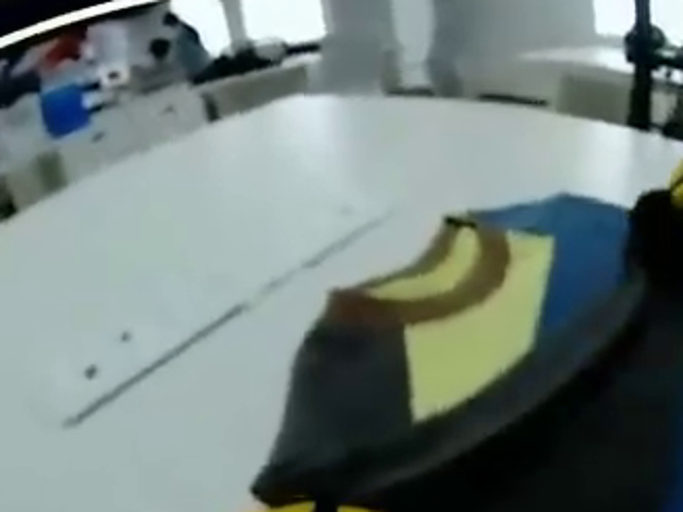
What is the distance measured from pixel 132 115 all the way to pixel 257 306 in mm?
2052

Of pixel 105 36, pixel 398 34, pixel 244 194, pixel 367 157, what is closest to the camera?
pixel 244 194

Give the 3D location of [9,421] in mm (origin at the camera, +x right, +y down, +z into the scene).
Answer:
(-194, 89, 191)

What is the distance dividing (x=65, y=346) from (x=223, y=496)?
6.98 inches

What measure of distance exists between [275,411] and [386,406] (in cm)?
4.9

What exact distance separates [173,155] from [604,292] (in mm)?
654

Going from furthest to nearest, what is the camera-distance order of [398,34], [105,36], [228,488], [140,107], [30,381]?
[105,36] → [398,34] → [140,107] → [30,381] → [228,488]

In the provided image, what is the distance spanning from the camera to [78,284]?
0.329 metres

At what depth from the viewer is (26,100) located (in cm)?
162.3

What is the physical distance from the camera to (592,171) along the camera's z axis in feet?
1.319

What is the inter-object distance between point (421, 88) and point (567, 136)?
3258 mm

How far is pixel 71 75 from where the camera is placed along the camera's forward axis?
4.645m

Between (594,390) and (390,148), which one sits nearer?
(594,390)

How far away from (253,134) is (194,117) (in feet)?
5.611

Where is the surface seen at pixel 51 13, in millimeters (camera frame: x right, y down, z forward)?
(-3777, -3468, 4362)

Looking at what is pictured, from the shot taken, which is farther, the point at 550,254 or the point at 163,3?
the point at 163,3

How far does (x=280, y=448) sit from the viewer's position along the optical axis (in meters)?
0.159

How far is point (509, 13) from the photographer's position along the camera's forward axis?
379.8 cm

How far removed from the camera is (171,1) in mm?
5256

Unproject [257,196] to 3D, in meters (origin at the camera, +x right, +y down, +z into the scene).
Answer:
(-0.082, -0.060, 0.429)

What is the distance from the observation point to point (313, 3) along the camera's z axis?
15.198 feet

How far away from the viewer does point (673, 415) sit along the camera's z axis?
0.140 meters
